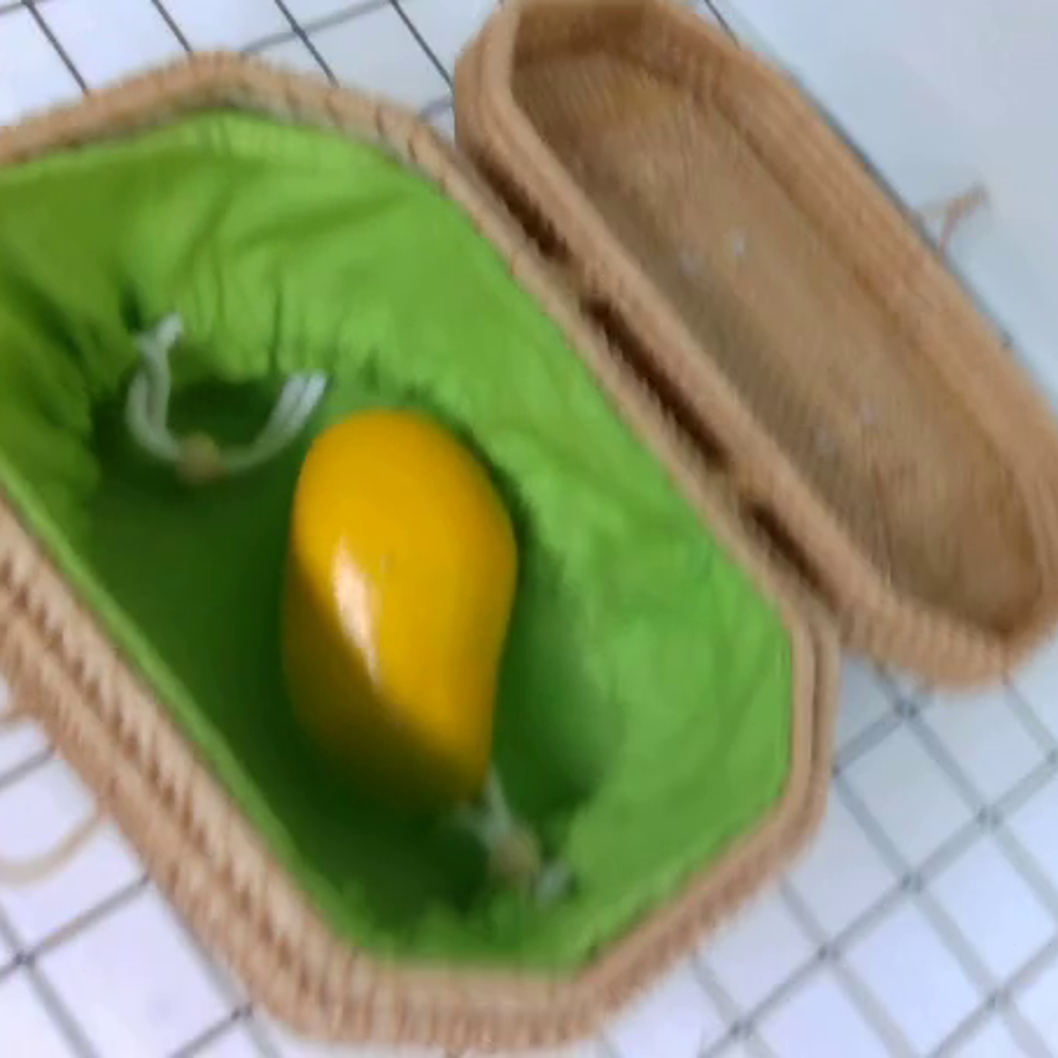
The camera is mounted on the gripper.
**Question:** Does reaching the lid with the camera take a longer move than reaching the fruit at column 399, row 593?
**Answer:** Yes.

**Question:** Would the whole basket at column 73, row 616 get closer to the centre if the camera's view shifted left?
**Answer:** Yes.

**Question:** With +z pointing forward from the camera, does the fruit at column 399, row 593 have the greater z coordinate compared with the lid?
**Answer:** No.

**Question:** If the arm on the image's right takes whichever of the two is further right, which does it take, the fruit at column 399, row 593 or the lid?
**Answer:** The lid.

**Question:** Is pulling the fruit at column 399, row 593 to the left in the photo a way to move it away from the lid?
**Answer:** Yes.

